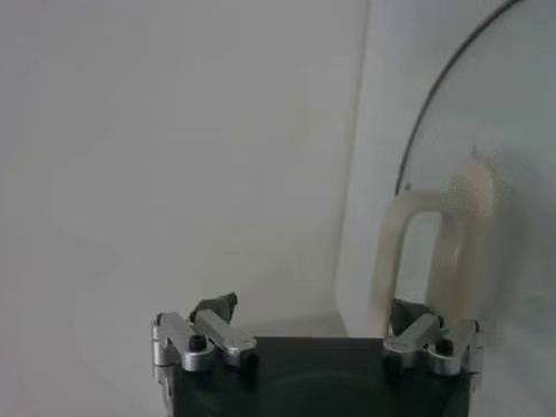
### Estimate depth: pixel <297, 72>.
About 442 millimetres.

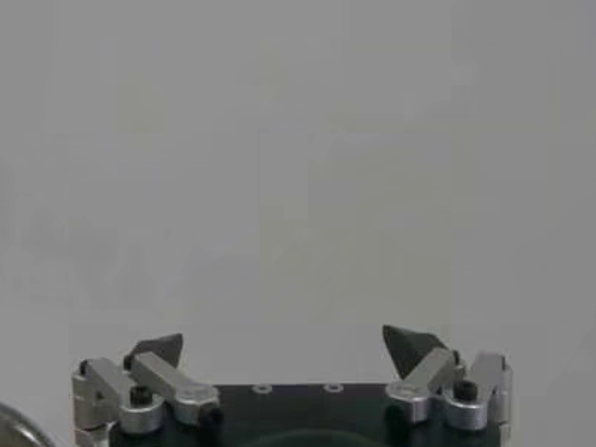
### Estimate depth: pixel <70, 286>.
About 638 millimetres.

